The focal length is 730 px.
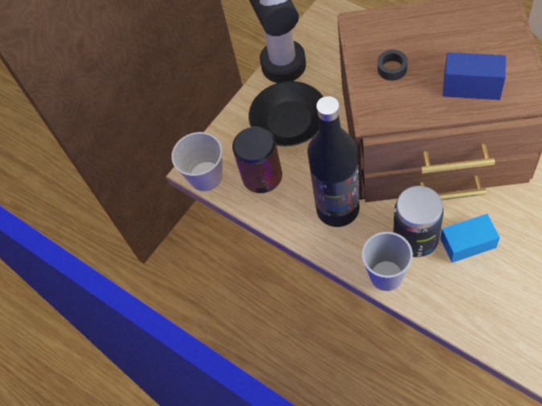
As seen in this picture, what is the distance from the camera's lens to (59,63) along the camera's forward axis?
1.47 meters

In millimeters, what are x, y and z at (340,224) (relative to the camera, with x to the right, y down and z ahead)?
(119, 36, 1251)

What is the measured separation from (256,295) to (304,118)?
2.634 feet

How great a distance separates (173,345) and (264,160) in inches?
23.48

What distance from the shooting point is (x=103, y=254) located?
2.18 meters

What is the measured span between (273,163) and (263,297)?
34.00 inches

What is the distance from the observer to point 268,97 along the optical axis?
139.4cm

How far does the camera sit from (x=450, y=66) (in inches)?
42.50

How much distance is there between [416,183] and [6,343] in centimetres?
137.7

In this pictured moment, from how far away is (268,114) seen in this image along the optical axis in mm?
1388

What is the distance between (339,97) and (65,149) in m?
0.63

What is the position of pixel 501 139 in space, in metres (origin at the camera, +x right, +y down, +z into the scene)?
(0.354, -0.097, 1.122)

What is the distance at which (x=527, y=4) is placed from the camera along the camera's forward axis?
7.974 feet

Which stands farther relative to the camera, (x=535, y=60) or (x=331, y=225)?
(x=331, y=225)

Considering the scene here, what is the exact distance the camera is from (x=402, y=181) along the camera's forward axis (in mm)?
1213

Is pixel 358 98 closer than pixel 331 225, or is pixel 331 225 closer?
pixel 358 98

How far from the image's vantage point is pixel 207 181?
4.231ft

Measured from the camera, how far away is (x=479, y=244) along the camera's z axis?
117.0cm

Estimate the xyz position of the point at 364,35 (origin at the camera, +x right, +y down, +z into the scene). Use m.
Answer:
(0.154, -0.276, 1.202)

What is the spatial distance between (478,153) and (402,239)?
0.18 m
